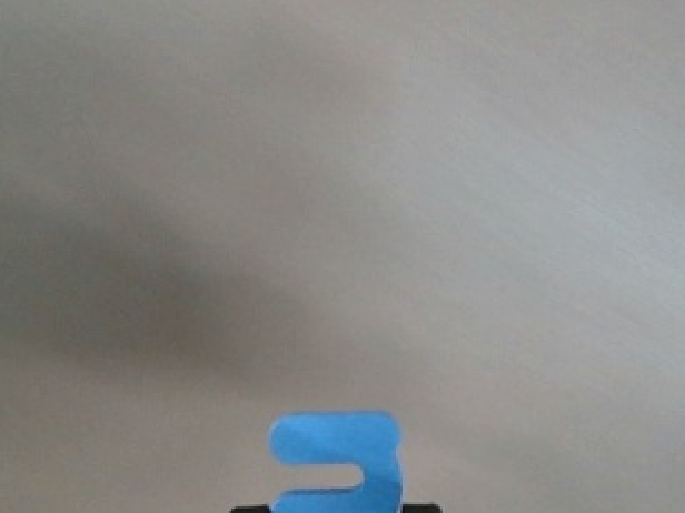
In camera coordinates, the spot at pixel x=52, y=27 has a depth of 23.9cm.
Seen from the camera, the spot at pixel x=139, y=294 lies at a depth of 25.1cm.
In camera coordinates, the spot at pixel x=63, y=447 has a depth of 25.7cm.
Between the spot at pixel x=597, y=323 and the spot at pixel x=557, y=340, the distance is 1.3cm.
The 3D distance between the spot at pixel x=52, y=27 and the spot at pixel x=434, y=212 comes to 11.8cm.
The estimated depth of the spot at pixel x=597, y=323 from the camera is 25.5cm.
